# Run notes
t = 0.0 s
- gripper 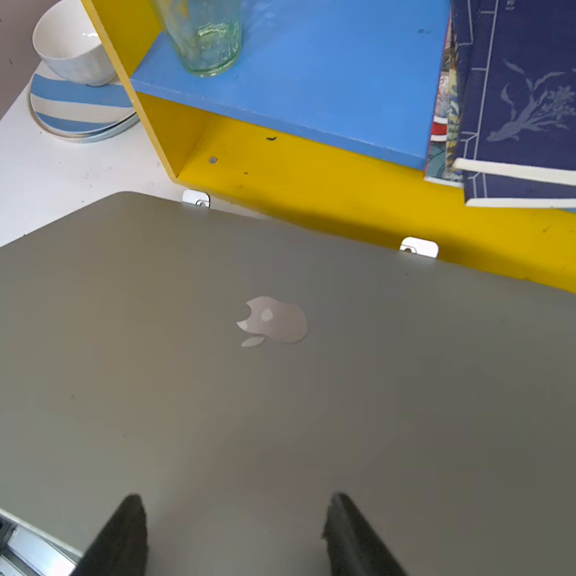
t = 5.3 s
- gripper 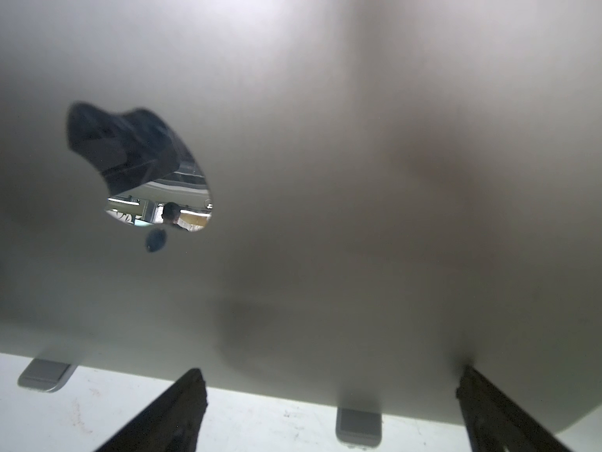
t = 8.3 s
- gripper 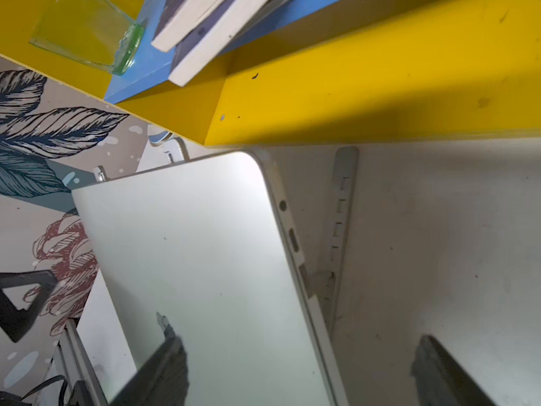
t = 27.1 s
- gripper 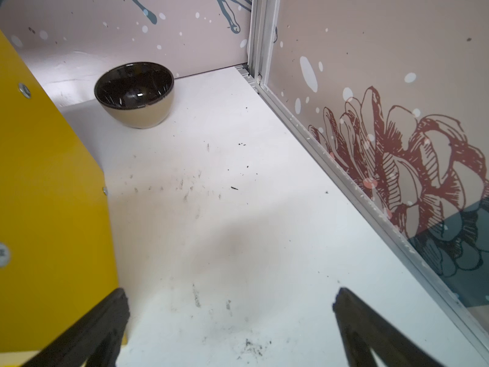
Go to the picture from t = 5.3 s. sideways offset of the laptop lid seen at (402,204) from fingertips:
right by 16 millimeters
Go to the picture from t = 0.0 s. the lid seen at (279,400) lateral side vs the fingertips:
right
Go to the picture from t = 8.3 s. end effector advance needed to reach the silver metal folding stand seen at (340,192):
176 millimeters
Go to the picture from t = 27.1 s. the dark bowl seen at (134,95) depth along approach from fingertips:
303 millimeters
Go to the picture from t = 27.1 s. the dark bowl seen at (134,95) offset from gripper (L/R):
left by 164 millimeters
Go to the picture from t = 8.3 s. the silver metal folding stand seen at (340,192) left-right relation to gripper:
right
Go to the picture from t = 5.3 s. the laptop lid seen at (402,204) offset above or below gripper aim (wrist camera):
up by 66 millimeters
